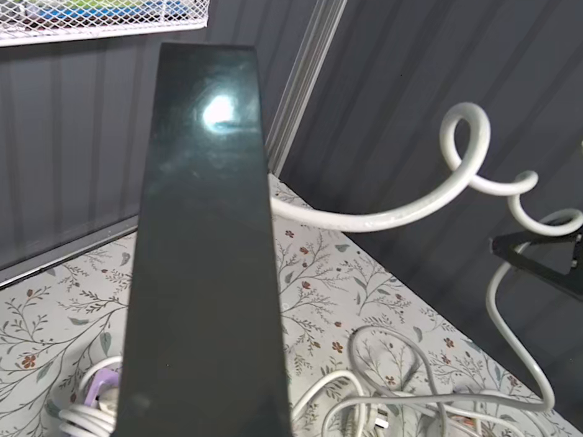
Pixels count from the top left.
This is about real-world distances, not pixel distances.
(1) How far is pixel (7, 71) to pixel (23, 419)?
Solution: 343 mm.
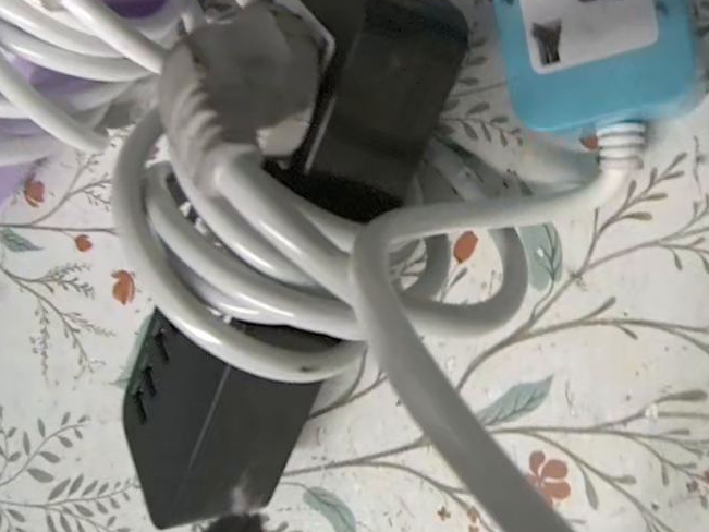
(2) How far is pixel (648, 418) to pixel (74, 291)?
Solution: 217 mm.
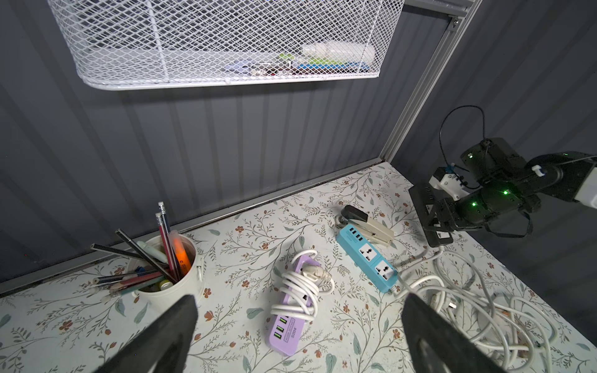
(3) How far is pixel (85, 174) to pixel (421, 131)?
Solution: 869 mm.
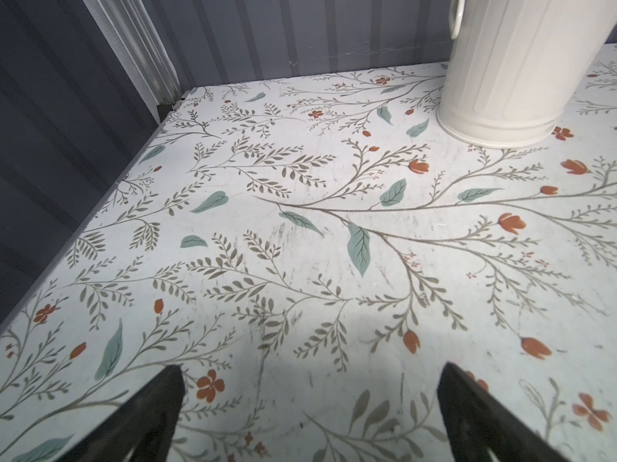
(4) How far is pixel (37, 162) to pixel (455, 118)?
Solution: 387 mm.
